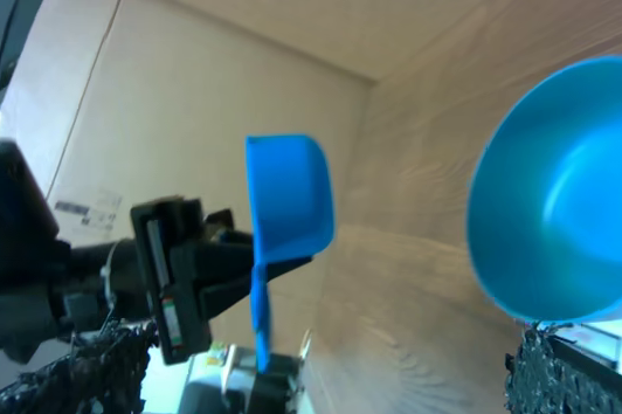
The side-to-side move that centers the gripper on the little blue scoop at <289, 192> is 3 centimeters left.
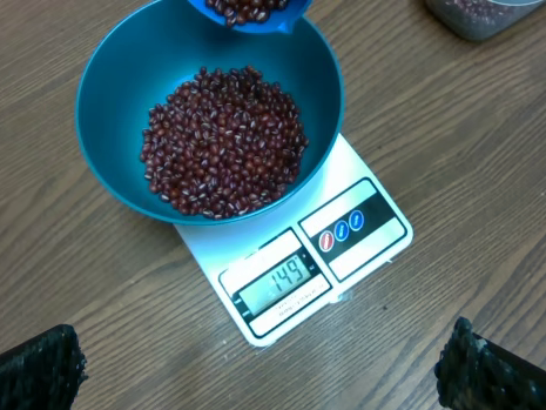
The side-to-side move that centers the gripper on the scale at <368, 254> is 8 centimeters right.
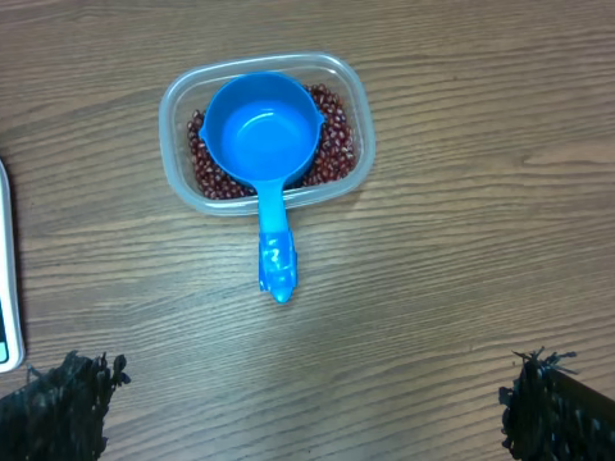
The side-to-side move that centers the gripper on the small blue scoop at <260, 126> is 5 centimeters left.
